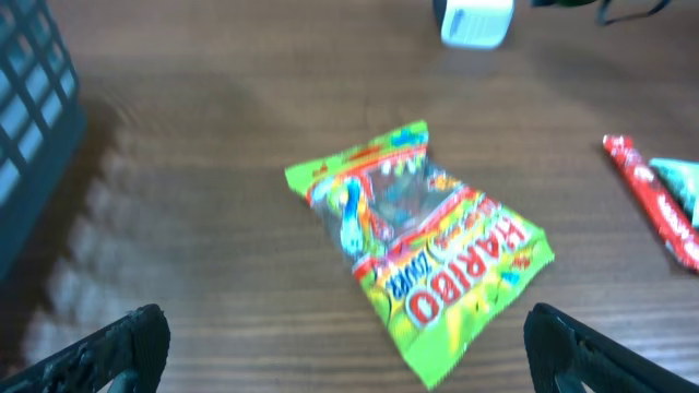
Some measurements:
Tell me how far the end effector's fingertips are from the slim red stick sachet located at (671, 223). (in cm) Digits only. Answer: 35.6
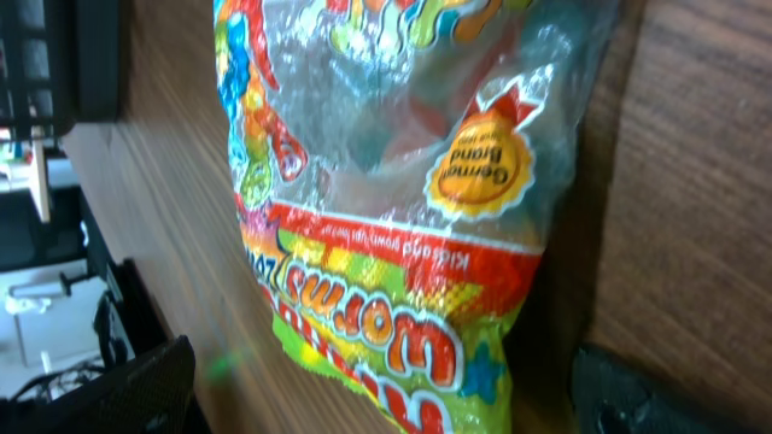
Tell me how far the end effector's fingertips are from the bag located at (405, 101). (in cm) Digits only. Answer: 6.2
